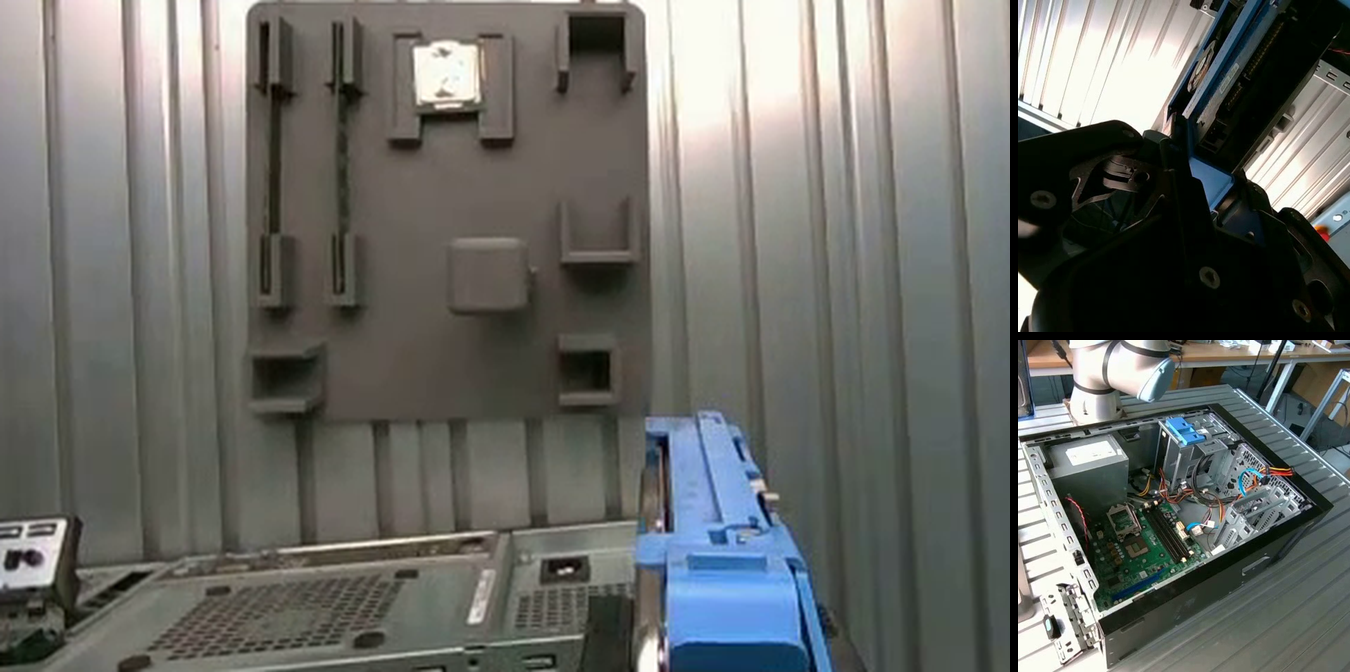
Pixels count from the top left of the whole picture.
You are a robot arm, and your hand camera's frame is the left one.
Which is at a greater distance from the camera, the grey fixture plate @ (x=443, y=208) or the disk @ (x=713, y=608)? Answer: The grey fixture plate is the more distant one.
How wide does the grey fixture plate @ (x=443, y=208) measure, in mm? Answer: About 200 mm across.
From the grey fixture plate @ (x=443, y=208), how far is the disk @ (x=713, y=608), in mm? Answer: Roughly 396 mm in a straight line.
